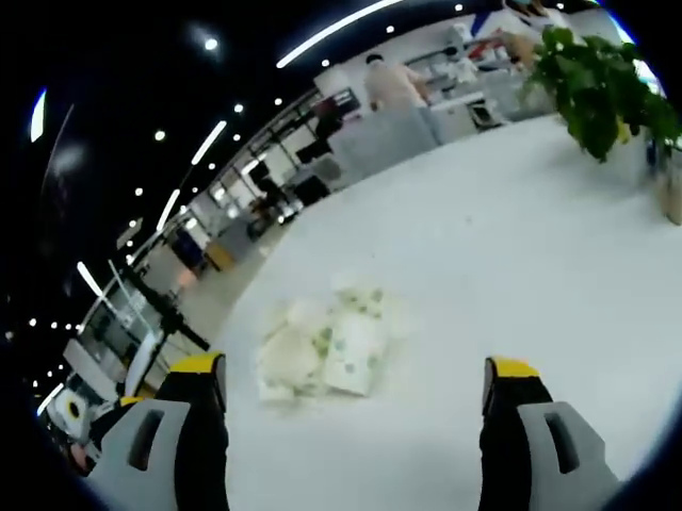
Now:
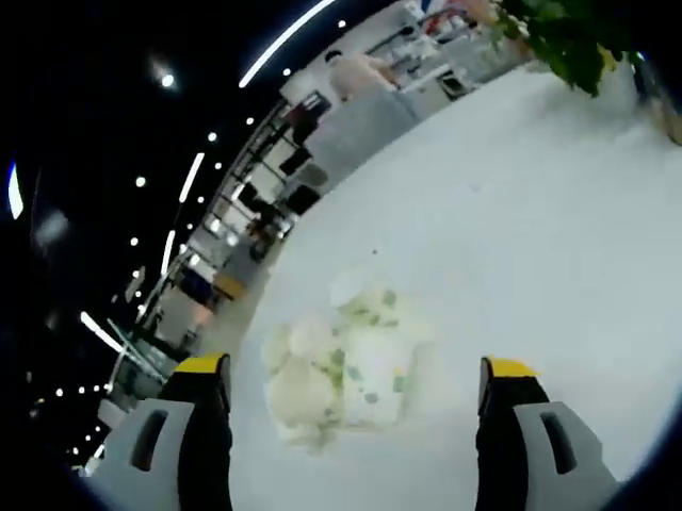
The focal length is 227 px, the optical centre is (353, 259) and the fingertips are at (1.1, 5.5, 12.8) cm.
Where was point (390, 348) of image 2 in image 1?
[371, 332]
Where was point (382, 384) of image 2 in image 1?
[360, 360]
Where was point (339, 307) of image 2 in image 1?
[337, 292]
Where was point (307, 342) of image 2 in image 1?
[302, 317]
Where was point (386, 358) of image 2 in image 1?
[366, 339]
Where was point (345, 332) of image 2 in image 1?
[336, 313]
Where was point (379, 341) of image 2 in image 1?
[363, 325]
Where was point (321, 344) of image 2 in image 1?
[314, 320]
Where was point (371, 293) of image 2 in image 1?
[362, 288]
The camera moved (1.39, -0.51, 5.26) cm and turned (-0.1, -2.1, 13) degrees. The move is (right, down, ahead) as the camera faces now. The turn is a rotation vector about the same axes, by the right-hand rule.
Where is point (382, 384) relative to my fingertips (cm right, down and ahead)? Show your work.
Match in image 1: (360, 360)
Lens distortion: too large to triangulate
Depth by eye ≈ 16.8 cm
Right of the camera ≈ 2.4 cm
Down from the camera ≈ 10.5 cm
From the fingertips = (right, down, depth) - fingertips = (2.4, 10.5, 16.8) - (1.1, 5.5, 12.8) = (1.3, 5.0, 4.0) cm
If I closed now, would that point be between the fingertips? no
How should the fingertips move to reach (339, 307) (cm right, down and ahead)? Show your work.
Match in image 1: (337, 292)
Lens distortion: too large to triangulate
Depth by eye ≈ 22.8 cm
Right of the camera = (x - centre x) × depth / focal length = (339 - 353) × 22.8 / 227 = -1.4 cm
Down from the camera = (y - centre y) × depth / focal length = (307 - 259) × 22.8 / 227 = 4.8 cm
From the fingertips = (right, down, depth) - fingertips = (-1.4, 4.8, 22.8) - (1.1, 5.5, 12.8) = (-2.5, -0.7, 10.0) cm
If I closed now, would that point be between the fingertips? no
